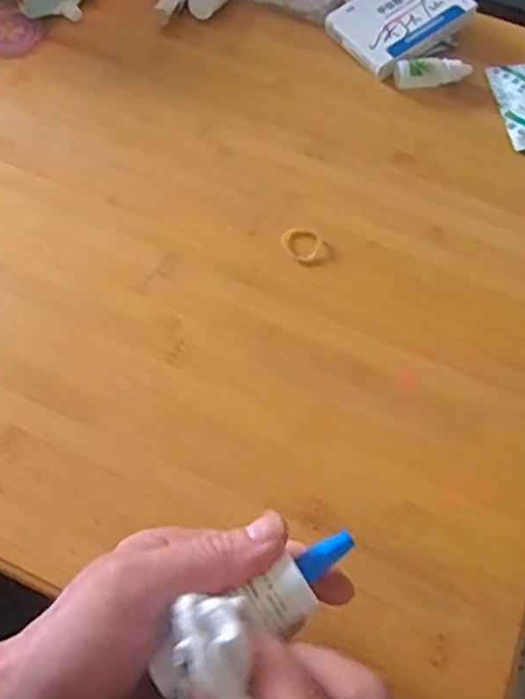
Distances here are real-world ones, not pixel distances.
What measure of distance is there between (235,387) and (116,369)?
0.250ft

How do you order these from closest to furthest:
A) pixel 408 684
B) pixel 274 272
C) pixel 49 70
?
pixel 408 684
pixel 274 272
pixel 49 70

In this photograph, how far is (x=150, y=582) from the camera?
263 millimetres

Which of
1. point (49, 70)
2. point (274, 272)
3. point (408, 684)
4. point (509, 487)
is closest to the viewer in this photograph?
point (408, 684)

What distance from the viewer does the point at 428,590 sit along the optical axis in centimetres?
36.7

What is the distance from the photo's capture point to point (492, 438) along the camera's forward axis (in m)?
0.408

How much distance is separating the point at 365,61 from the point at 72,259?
30.0cm

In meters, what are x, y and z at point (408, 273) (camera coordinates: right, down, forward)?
(0.103, -0.054, 0.463)

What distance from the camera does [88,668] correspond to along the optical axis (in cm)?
25.4

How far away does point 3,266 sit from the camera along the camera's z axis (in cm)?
45.2

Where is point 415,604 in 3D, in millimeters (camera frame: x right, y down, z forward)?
(83, 139, 364)

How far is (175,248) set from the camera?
46.7 centimetres

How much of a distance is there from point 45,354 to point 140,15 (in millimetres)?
343

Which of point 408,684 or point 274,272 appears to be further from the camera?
point 274,272

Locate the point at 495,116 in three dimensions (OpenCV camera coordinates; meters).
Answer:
(0.194, -0.194, 0.540)

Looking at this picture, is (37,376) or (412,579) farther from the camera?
(37,376)

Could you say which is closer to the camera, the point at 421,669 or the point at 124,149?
the point at 421,669

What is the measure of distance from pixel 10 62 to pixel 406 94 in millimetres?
333

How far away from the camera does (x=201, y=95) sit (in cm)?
53.7

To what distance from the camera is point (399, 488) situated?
0.395 meters

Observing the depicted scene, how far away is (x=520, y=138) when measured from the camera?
1.720 ft

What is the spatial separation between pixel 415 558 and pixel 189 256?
0.246 m

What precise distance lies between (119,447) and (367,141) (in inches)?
12.14
